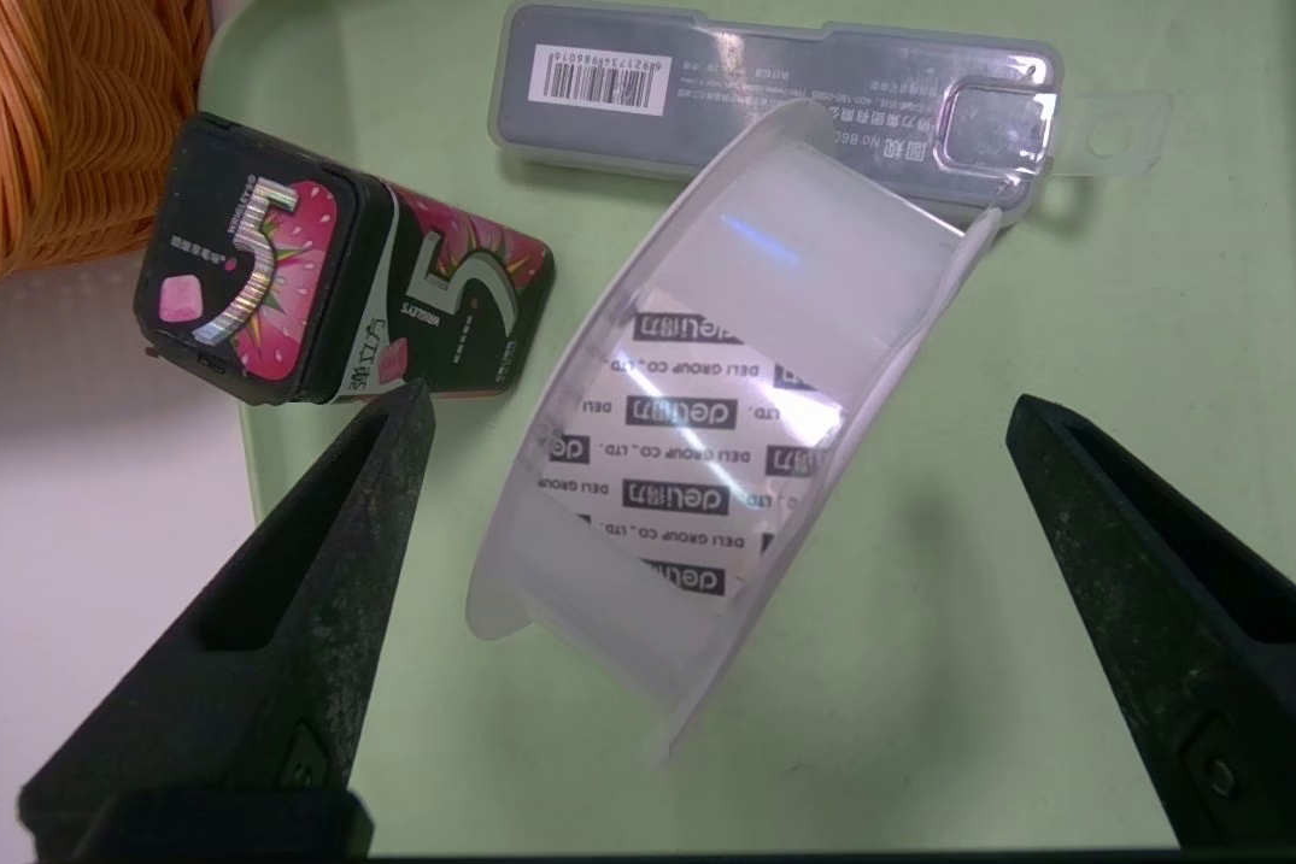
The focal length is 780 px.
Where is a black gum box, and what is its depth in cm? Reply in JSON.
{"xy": [328, 291], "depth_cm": 13.0}
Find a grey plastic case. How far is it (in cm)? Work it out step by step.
Pixel: (634, 86)
Endpoints: (495, 79), (1051, 137)
Size in the image = √((1051 - 495)² + (137 - 79)²) = 559 px
True size ≈ 12.5 cm
Distance from the camera = focal length × true size / size in the image = 780 × 12.5 / 559 = 17.4 cm
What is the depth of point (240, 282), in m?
0.13
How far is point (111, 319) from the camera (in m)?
0.25
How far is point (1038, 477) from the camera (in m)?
0.12
